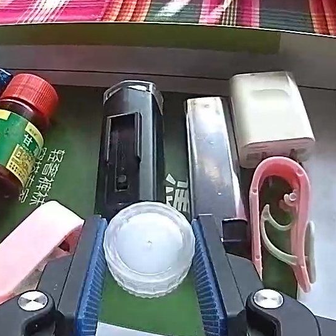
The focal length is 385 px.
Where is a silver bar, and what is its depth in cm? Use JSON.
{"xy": [209, 149], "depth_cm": 16.3}
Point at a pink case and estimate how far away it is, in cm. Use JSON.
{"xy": [22, 251], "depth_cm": 12.8}
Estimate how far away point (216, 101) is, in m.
0.18
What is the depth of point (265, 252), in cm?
14.0
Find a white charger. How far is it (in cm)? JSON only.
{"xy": [268, 111], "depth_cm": 15.8}
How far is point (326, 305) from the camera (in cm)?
12.3
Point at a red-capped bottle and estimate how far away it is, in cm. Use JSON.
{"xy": [14, 137], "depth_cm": 16.0}
